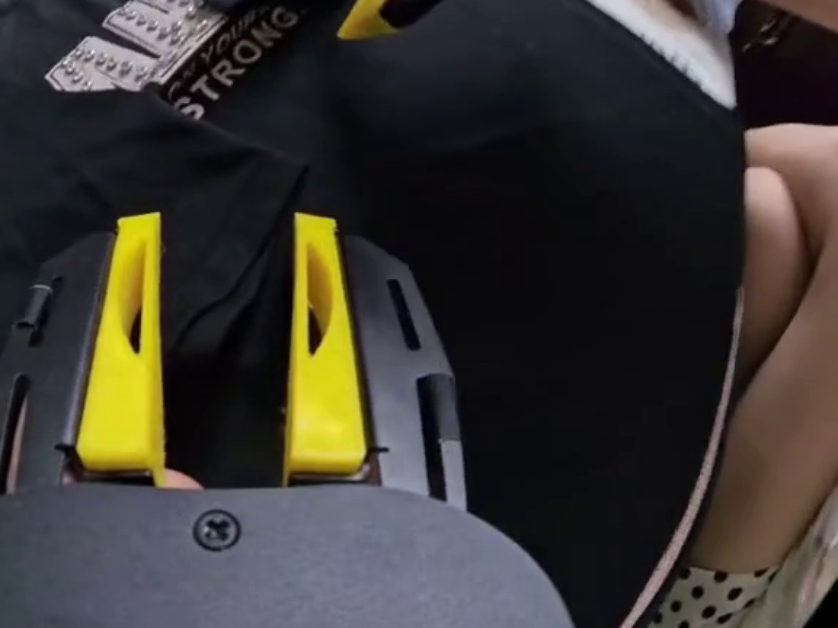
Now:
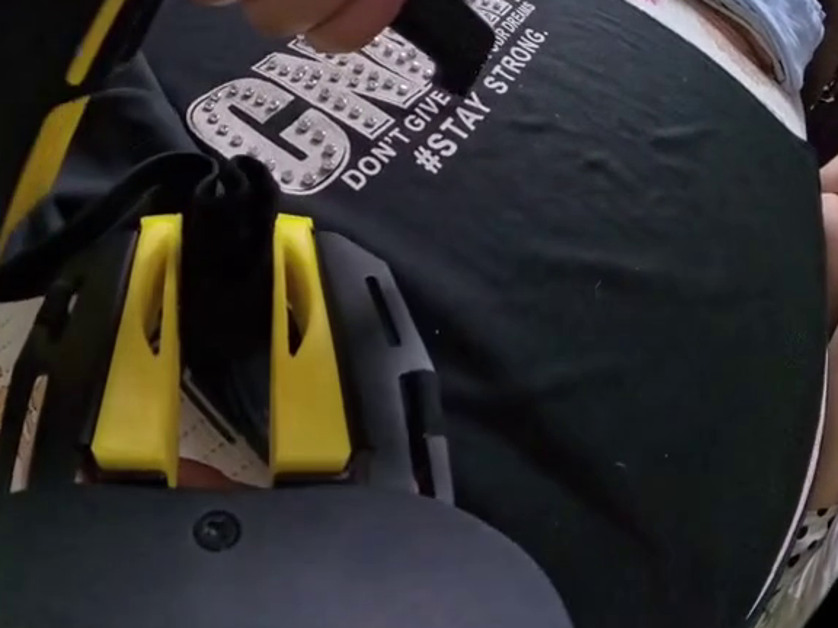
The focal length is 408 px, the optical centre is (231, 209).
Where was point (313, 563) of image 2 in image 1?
on the gripper
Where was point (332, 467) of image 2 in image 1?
on the gripper
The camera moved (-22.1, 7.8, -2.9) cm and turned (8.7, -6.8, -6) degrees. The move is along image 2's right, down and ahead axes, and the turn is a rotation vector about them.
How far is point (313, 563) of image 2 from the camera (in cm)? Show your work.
Match in image 1: it moves with the camera, so can't triangulate
Estimated depth ~ 4.1 cm
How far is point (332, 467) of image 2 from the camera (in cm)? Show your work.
Match in image 1: it moves with the camera, so can't triangulate
Estimated depth ~ 6.0 cm
